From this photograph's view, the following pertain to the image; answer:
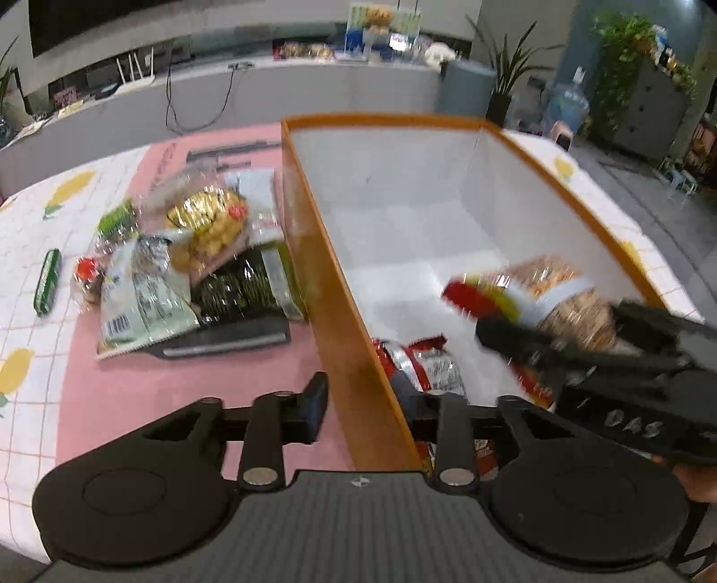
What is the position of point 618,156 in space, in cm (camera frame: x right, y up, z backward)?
(211.4, 117.0, -195.7)

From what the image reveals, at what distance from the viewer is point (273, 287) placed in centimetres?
26.3

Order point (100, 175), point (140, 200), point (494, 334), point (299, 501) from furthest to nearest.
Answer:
point (100, 175) > point (140, 200) > point (494, 334) > point (299, 501)

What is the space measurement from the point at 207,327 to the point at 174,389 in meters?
0.057

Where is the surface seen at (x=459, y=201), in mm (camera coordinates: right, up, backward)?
(118, 118, -380)

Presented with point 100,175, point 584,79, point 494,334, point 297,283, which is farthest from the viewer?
point 584,79

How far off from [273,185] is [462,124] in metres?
0.225

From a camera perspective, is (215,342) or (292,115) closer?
(215,342)

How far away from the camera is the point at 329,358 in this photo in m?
0.203

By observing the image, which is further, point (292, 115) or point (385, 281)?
point (292, 115)

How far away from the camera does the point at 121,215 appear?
29.0cm

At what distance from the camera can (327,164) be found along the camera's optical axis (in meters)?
0.302

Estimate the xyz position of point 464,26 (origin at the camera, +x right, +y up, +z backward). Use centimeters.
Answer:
(56.8, 150.2, -132.7)

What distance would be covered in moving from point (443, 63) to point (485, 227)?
4.515 feet

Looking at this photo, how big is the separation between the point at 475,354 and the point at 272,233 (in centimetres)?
21.9

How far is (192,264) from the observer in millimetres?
277

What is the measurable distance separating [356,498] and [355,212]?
0.327 m

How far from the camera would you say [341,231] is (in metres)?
0.335

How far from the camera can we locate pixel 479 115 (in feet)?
4.444

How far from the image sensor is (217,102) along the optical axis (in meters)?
1.184

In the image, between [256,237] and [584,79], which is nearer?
[256,237]

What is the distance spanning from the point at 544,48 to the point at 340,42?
128.3 cm

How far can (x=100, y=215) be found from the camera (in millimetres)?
328
